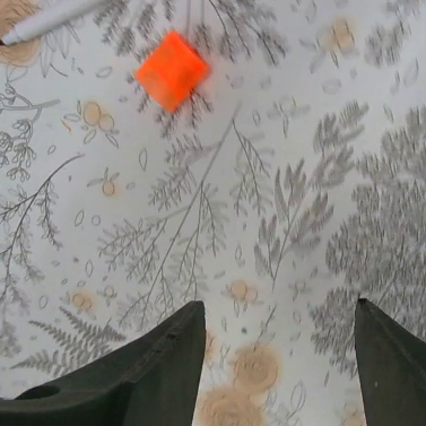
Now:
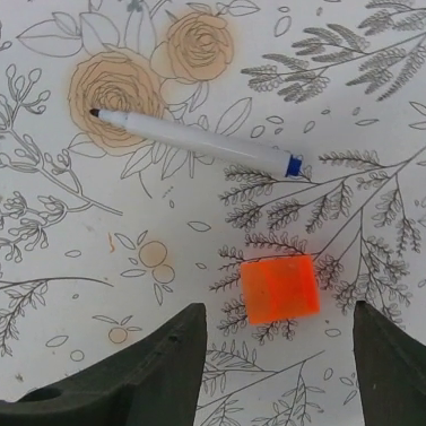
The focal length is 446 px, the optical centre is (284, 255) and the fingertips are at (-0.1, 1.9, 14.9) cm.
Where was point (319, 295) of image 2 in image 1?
[208, 61]
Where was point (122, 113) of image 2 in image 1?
[12, 29]
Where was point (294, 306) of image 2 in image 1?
[196, 84]
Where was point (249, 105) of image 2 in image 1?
out of view
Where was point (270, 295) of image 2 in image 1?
[175, 88]
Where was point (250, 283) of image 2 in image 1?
[156, 87]
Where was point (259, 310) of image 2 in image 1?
[173, 102]
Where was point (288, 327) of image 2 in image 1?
[204, 101]
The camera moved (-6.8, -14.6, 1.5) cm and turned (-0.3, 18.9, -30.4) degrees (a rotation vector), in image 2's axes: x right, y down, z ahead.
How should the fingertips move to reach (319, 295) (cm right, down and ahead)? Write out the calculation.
Match in image 1: (208, 61)
Lens distortion: small
Without the rotation = (208, 61) rotated by (0.3, -18.9, 30.4) degrees = (174, -9)
Parallax in y = -9 − 295 = -304 px
Pixels from centre = -9 − 255 = -264 px
Depth = (focal length × move down − pixels from centre × move ahead) / parallax = (446 × (-14.6) − (-264) × 1.5) / (-304) = (-6511.6 − (-396)) / (-304) = -6115.6 / (-304) = 20.1 cm
Right of the camera = (x − centre x) × depth / focal length = (319 − 284) × 20.1 / 446 = 1.6 cm
Down from the camera = (y − centre y) × depth / focal length = (295 − 255) × 20.1 / 446 = 1.8 cm
From the fingertips = (right, down, depth) − fingertips = (1.6, 1.8, 20.1) − (-0.1, 1.9, 14.9) = (1.7, -0.1, 5.2) cm
Between the fingers? no
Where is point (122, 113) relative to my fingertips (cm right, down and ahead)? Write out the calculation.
Match in image 1: (12, 29)
Lens distortion: small
Without the rotation = (12, 29) rotated by (0.3, -18.9, 30.4) degrees = (-23, -208)
Parallax in y = -208 − 113 = -321 px
Pixels from centre = -208 − 255 = -463 px
Depth = (focal length × move down − pixels from centre × move ahead) / parallax = (446 × (-14.6) − (-463) × 1.5) / (-321) = (-6511.6 − (-694.5)) / (-321) = -5817.1 / (-321) = 18.1 cm
Right of the camera = (x − centre x) × depth / focal length = (122 − 284) × 18.1 / 446 = -6.6 cm
Down from the camera = (y − centre y) × depth / focal length = (113 − 255) × 18.1 / 446 = -5.8 cm
From the fingertips = (right, down, depth) − fingertips = (-6.6, -5.8, 18.1) − (-0.1, 1.9, 14.9) = (-6.5, -7.7, 3.2) cm
Between the fingers? no
